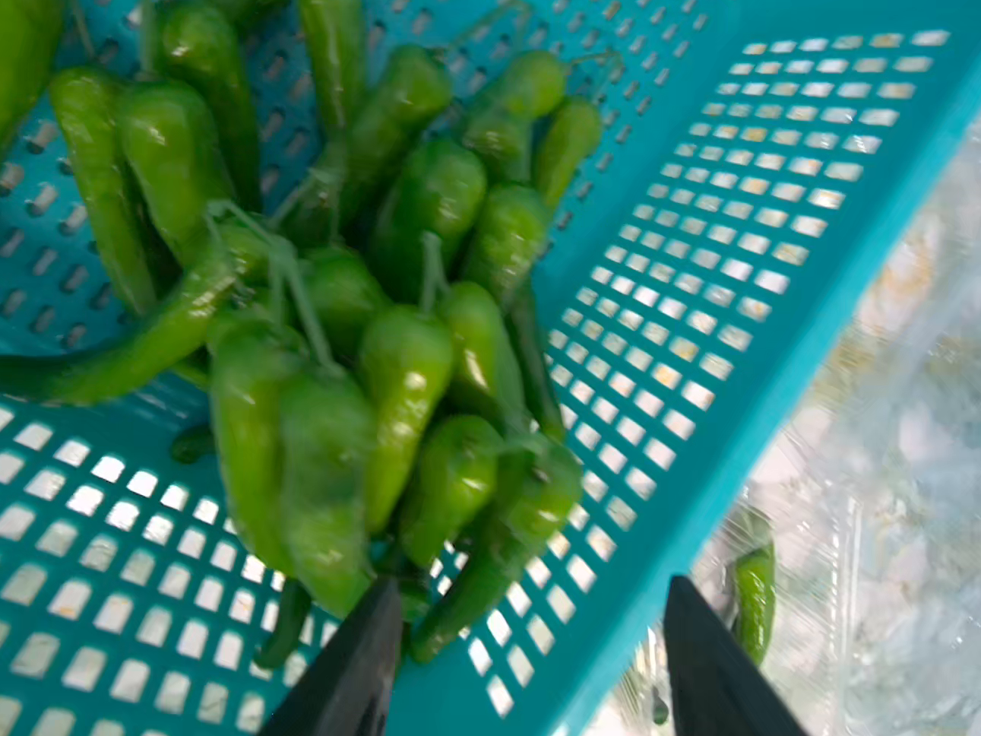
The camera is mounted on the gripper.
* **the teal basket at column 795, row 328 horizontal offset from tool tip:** Right: 8.5 centimetres.
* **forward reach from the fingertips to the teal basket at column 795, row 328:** 7.6 centimetres.
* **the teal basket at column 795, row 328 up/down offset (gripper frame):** Up: 1.5 centimetres.
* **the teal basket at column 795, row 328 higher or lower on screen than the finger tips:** Higher.
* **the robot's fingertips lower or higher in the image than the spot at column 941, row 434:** Lower.
